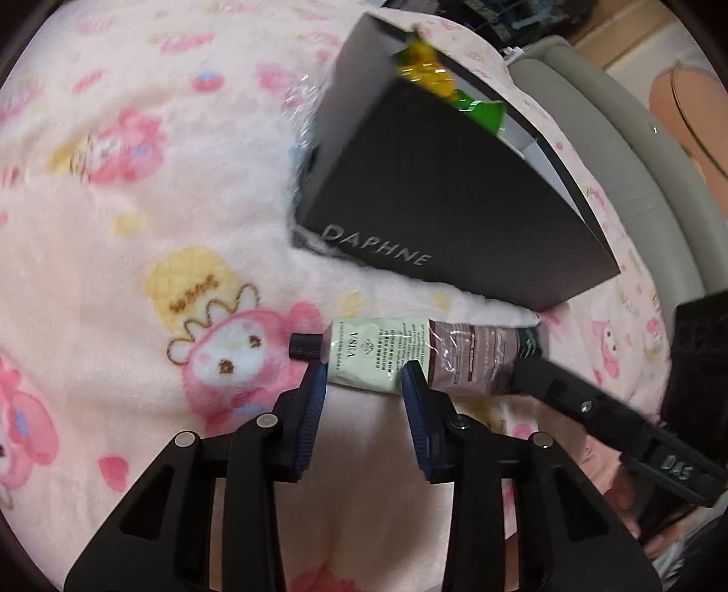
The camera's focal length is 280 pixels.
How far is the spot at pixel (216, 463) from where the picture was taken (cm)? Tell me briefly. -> Maybe 6.8 cm.
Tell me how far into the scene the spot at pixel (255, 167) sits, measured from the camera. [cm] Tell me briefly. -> Roughly 16.1 cm.
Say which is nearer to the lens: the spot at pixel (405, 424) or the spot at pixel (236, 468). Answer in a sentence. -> The spot at pixel (236, 468) is closer to the camera.
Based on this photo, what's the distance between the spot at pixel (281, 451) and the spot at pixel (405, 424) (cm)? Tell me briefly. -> Approximately 9.2 cm.
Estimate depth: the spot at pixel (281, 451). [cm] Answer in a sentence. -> I'd say 7.3 cm.
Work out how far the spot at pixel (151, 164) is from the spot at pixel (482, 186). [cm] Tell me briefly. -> Looks like 19.6 cm.
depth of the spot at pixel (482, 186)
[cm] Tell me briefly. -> Around 12.6 cm.
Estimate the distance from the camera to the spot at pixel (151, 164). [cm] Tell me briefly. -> About 12.4 cm.
